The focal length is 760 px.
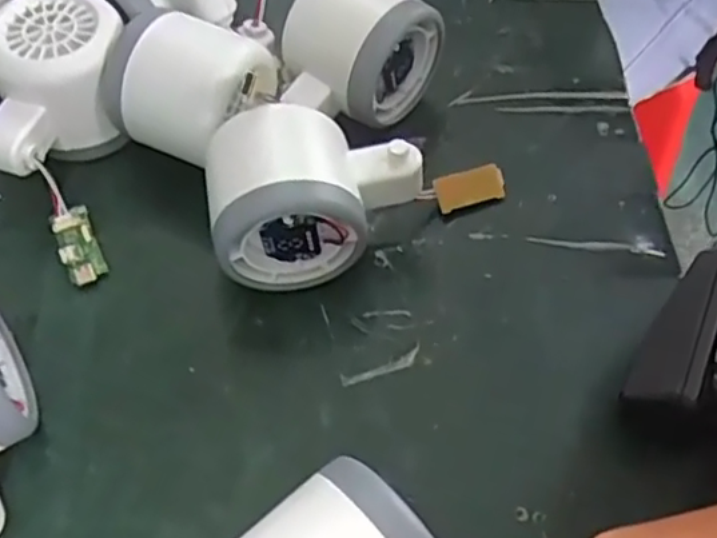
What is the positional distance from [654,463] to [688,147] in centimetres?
92.2

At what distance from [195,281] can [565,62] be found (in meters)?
0.21

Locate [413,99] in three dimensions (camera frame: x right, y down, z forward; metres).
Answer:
(0.026, -0.081, 0.365)

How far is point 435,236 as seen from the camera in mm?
332

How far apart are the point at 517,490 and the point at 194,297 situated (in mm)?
149

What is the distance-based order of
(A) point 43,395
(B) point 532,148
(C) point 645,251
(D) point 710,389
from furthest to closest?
(B) point 532,148 > (C) point 645,251 > (A) point 43,395 > (D) point 710,389

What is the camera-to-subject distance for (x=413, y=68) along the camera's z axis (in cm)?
35.9

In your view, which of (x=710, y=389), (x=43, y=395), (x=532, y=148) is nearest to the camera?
(x=710, y=389)

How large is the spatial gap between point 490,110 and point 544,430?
163 millimetres

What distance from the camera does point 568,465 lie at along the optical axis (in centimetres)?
28.1

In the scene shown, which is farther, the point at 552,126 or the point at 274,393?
the point at 552,126

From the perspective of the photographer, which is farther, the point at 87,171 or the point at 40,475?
the point at 87,171

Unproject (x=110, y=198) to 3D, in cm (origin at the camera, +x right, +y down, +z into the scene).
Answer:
(-11.0, -3.1, 34.1)

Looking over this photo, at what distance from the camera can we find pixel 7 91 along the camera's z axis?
0.32 metres

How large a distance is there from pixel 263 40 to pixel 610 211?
17.9 centimetres

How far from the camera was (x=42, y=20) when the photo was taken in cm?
32.7

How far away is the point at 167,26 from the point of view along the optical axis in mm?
329

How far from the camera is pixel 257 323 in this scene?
311 millimetres

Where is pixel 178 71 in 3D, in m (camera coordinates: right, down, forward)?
(-0.073, -0.080, 0.313)

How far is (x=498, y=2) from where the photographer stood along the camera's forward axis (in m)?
0.41

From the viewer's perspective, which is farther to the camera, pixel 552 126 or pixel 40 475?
pixel 552 126

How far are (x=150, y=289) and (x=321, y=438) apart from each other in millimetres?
97

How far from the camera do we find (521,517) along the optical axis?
268 mm
